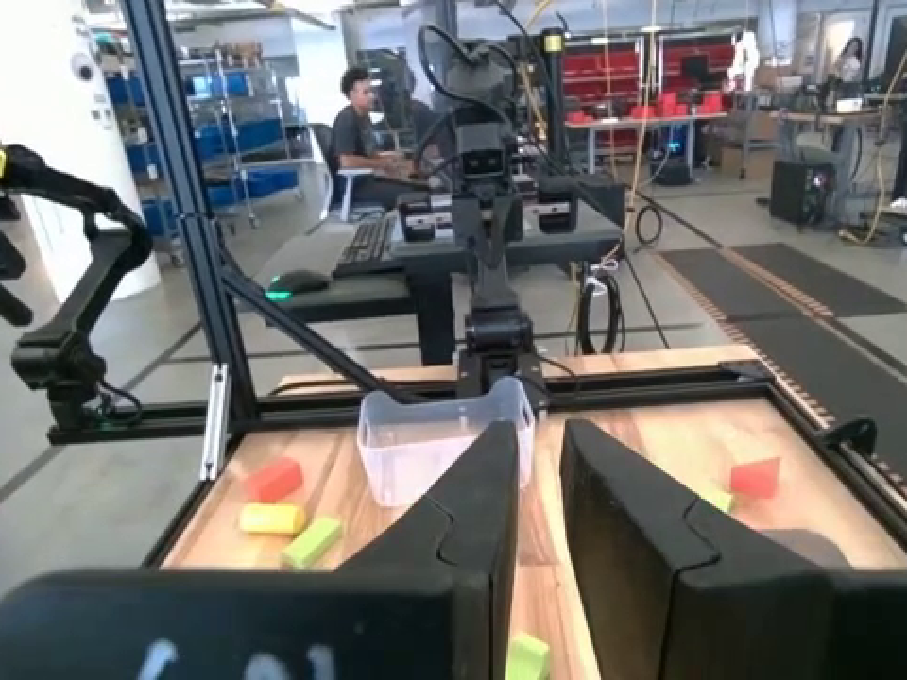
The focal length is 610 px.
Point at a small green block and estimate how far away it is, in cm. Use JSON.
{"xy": [526, 648], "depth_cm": 46.7}
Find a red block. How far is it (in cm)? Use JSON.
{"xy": [274, 482], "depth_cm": 69.2}
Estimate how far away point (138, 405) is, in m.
0.888
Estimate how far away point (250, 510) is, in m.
0.651
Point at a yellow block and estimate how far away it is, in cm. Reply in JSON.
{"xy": [267, 518], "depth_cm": 63.8}
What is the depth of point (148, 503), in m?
2.015
